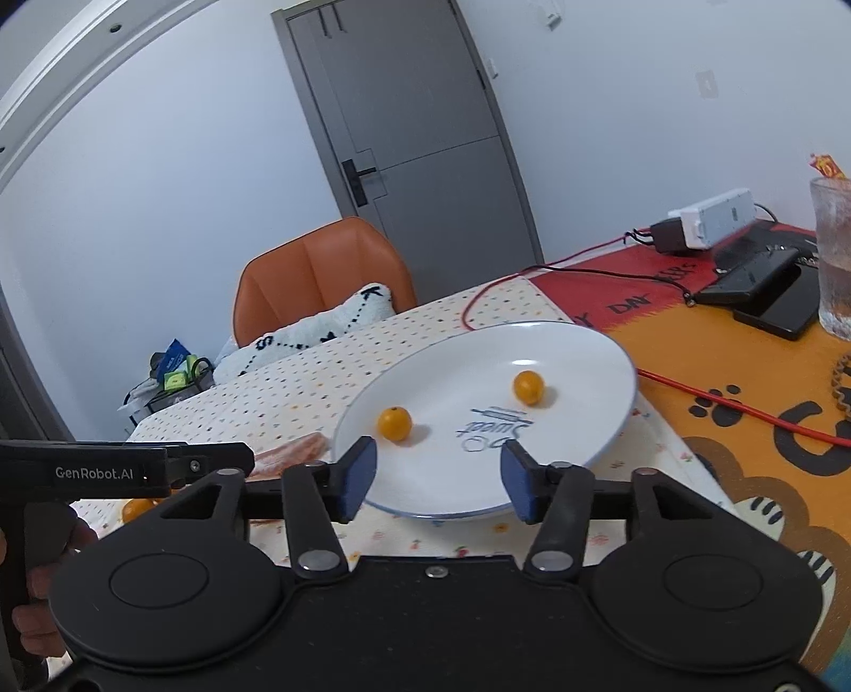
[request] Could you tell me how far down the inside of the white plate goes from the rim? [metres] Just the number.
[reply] 0.033
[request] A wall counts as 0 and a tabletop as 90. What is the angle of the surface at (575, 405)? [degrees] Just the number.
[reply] 70
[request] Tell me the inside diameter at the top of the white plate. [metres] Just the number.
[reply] 0.190
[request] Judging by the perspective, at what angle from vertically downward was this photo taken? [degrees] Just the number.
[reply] 67
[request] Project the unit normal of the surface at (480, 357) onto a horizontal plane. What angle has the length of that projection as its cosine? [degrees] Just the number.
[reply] 47
